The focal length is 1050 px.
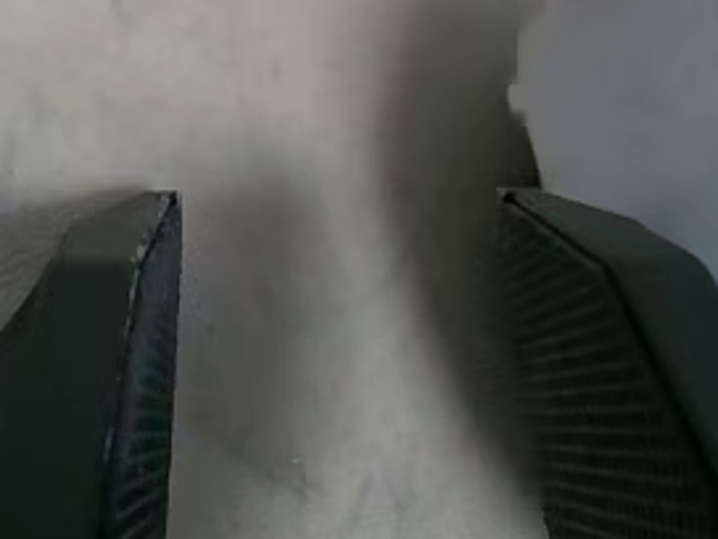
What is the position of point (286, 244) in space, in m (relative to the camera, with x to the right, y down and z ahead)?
(-0.009, -0.003, 0.126)

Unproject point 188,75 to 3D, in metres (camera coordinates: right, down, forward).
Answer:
(-0.021, -0.023, 0.124)

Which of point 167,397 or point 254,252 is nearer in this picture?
point 167,397

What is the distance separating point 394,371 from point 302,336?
0.015 meters

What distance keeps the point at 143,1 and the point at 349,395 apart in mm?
53

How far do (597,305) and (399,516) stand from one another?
5.0cm

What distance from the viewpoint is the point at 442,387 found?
13.7 cm

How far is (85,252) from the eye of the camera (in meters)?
0.082

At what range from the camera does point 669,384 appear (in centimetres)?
7.3

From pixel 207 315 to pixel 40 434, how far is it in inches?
1.91

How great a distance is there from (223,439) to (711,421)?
0.178 ft

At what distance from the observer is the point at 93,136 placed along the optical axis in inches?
4.39

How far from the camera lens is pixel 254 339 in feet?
0.386

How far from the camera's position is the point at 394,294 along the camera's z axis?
0.137 meters

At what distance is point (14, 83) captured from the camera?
10.7cm

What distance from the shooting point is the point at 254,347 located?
0.117 meters

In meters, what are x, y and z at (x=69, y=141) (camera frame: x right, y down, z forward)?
(-0.031, -0.014, 0.110)

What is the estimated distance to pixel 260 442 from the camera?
113 mm

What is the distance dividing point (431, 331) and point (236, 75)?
4.2 cm
